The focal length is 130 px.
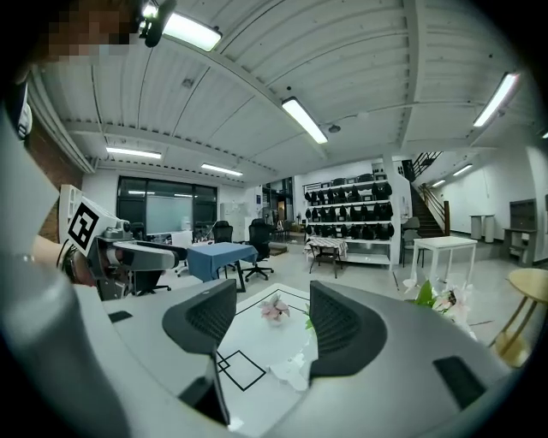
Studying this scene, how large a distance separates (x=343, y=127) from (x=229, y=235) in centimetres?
358.8

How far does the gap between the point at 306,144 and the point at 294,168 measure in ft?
4.409

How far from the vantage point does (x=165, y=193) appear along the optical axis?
3.647 meters

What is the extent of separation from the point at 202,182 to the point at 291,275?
4.329 metres

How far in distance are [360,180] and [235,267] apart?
3561mm

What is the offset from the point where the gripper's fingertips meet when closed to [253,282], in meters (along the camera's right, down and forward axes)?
(-0.332, 1.155, 2.107)

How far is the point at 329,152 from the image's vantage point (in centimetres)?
315.7

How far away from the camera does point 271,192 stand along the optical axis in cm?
576.8

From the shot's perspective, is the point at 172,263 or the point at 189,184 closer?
the point at 172,263

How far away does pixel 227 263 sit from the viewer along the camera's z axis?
1.460 meters

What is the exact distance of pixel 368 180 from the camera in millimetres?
2424

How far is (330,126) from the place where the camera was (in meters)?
2.070

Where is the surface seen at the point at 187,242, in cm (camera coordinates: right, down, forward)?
(-216.3, 64.5, 290.6)

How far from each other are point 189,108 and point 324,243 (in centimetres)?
337.5

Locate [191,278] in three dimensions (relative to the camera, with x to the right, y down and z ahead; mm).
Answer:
(-1660, 1260, 2253)

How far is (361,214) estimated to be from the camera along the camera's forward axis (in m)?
2.473

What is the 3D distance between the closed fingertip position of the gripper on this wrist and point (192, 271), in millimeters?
1868

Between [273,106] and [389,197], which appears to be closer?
[273,106]

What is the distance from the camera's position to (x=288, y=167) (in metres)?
4.155

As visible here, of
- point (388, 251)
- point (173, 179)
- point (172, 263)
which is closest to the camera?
point (172, 263)

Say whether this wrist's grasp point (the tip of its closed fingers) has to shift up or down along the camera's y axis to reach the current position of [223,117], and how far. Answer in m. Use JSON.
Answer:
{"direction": "up", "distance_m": 1.785}

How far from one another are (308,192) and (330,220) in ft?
2.873

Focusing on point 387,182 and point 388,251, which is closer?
point 387,182

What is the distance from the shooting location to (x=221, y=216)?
15.668 ft

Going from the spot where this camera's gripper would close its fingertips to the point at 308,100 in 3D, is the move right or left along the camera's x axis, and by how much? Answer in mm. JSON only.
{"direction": "right", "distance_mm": 562}

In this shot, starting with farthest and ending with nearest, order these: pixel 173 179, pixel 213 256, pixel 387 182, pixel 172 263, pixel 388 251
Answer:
pixel 173 179
pixel 388 251
pixel 387 182
pixel 213 256
pixel 172 263

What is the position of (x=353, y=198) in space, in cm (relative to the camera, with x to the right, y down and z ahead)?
(182.6, -41.4, 262.6)
